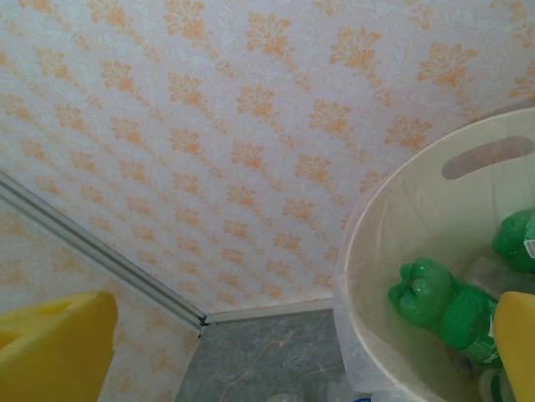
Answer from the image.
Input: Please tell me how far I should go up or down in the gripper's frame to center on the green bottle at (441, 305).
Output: down: 7.2 inches
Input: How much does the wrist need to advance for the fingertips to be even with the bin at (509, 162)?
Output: 10.7 inches
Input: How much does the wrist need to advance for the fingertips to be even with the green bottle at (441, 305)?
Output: 7.0 inches
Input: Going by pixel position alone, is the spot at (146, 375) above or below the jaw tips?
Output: below
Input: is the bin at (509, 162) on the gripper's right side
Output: yes
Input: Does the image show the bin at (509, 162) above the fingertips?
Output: yes
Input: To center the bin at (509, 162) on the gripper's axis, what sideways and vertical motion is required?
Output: right: 8.1 inches and down: 3.4 inches
